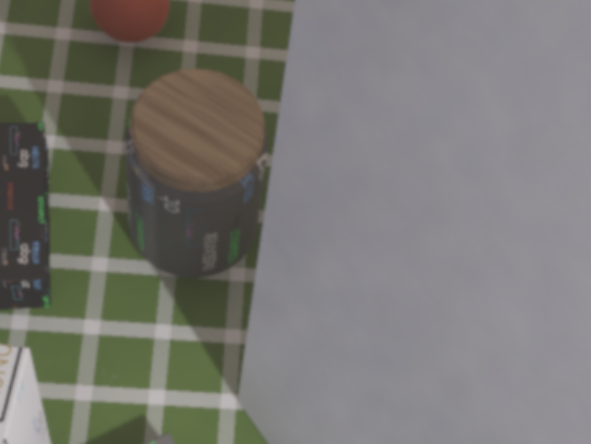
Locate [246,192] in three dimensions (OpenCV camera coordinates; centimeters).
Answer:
(-2.8, -1.6, 76.0)

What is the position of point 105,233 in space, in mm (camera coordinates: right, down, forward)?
(-117, 7, 847)

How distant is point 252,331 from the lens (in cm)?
70.1

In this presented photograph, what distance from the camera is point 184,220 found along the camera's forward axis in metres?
0.765

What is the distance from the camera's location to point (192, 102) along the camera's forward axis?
75.2 centimetres

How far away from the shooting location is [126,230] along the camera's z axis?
0.849 meters

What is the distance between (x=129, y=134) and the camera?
0.759 metres

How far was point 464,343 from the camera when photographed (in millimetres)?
475

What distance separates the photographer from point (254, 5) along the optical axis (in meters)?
0.939

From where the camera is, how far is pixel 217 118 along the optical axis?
2.457 ft

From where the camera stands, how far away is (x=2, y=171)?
32.10 inches
